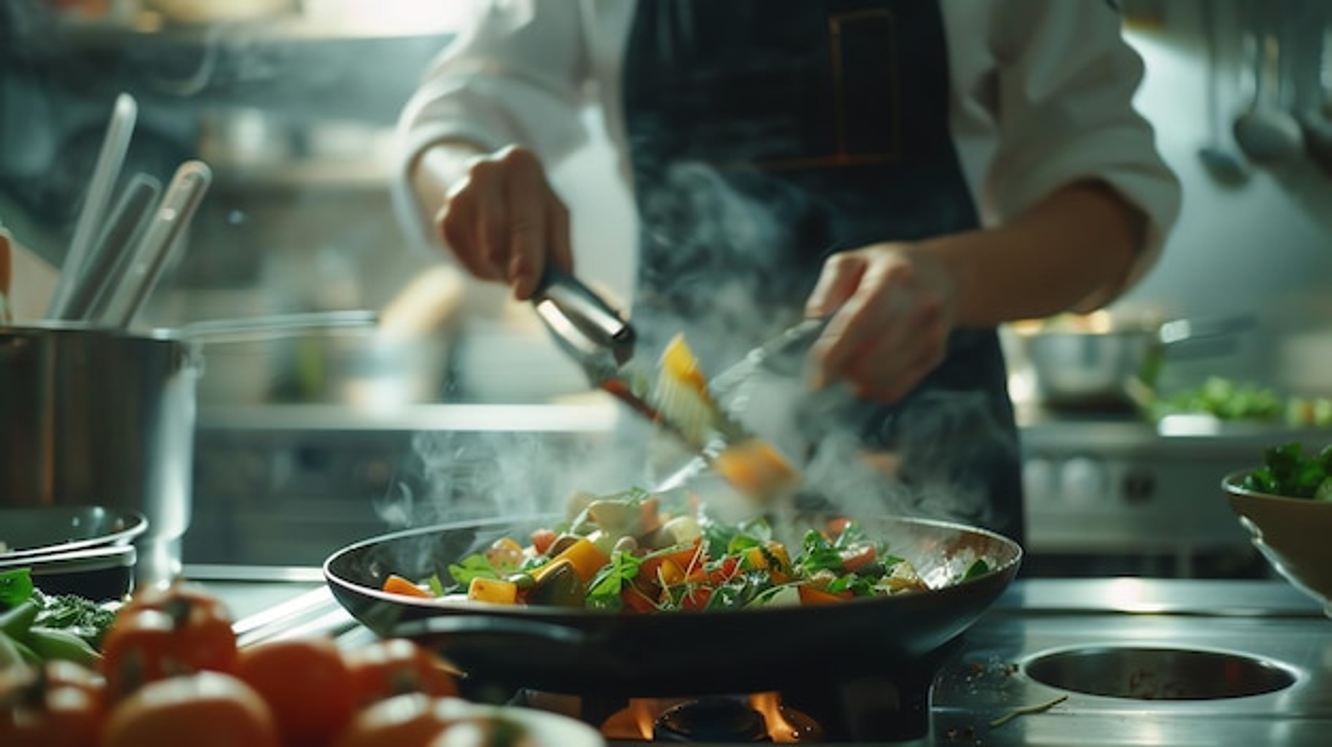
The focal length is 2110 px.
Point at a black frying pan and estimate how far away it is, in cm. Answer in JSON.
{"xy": [675, 633], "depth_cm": 91.8}
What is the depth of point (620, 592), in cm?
105.8
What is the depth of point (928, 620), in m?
0.956
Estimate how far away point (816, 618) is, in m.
0.925
